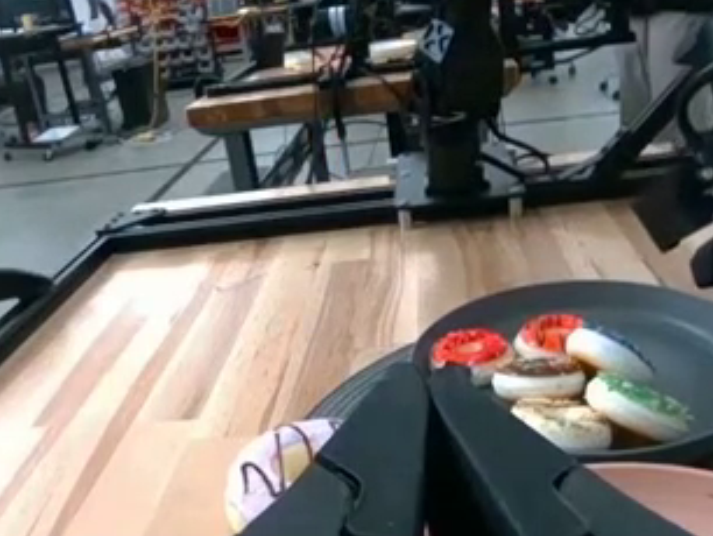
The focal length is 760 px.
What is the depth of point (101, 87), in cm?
484.4
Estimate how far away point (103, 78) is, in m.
4.841
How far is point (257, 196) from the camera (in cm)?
84.3
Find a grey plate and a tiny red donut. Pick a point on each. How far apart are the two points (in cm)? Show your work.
Grey plate: pixel (709, 353), depth ≈ 44.5 cm
Tiny red donut: pixel (469, 348), depth ≈ 45.4 cm
Gap in the image plane ≈ 14.1 cm
Depth gap = 45.4 − 44.5 = 0.9 cm
Distance = √(gap in the image plane² + depth gap²) = √(14.1² + 0.9²) = 14.1 cm
